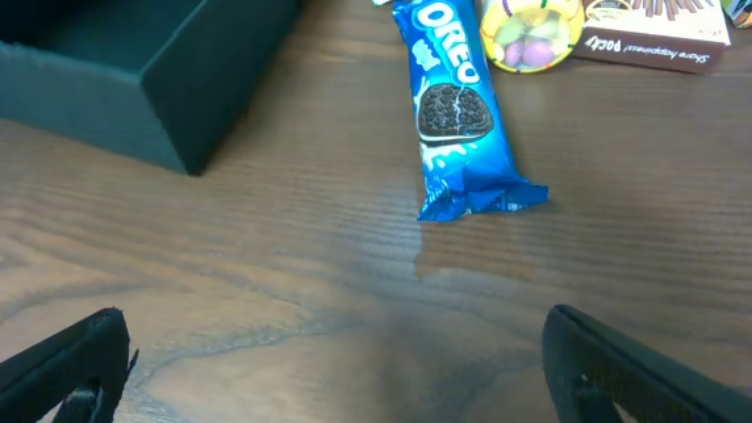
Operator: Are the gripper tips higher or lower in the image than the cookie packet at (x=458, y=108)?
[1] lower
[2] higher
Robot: [1] lower
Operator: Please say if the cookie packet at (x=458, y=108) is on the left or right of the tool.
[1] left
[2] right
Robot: [2] right
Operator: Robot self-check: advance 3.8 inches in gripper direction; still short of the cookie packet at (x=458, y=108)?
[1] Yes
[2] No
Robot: [1] Yes
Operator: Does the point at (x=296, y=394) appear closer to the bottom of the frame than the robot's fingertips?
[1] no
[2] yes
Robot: [2] yes
